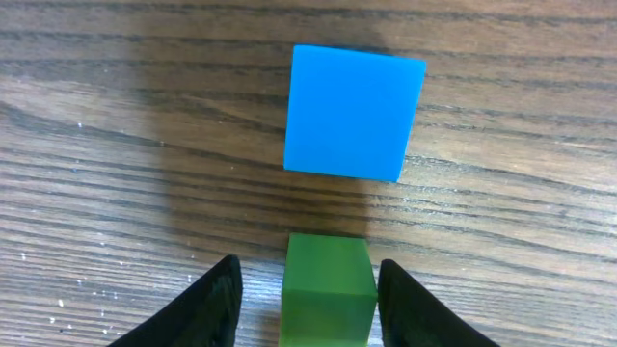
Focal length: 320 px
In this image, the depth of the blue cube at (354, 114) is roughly 69 millimetres.
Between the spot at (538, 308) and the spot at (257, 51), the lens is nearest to the spot at (257, 51).
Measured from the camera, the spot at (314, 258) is 96 millimetres away.
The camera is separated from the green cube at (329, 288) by 85 millimetres.
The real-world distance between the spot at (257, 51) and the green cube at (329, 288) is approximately 67 millimetres.
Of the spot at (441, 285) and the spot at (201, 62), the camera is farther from the spot at (441, 285).
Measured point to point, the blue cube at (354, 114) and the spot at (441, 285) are 80 millimetres apart.
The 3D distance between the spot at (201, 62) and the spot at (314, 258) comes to 66 millimetres.
